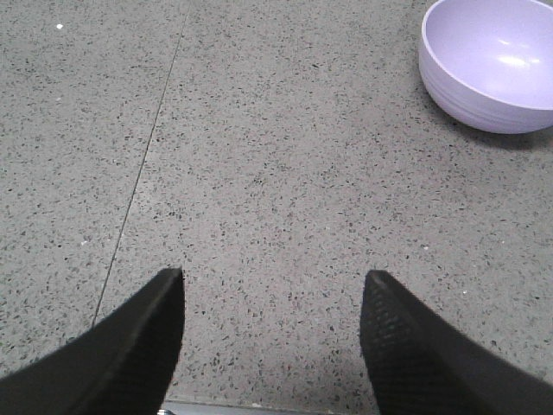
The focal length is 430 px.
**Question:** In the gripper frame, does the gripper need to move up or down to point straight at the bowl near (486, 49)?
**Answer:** up

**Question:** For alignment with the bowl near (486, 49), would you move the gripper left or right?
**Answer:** right

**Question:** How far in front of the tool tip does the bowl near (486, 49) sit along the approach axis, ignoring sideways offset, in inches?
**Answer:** 11.3

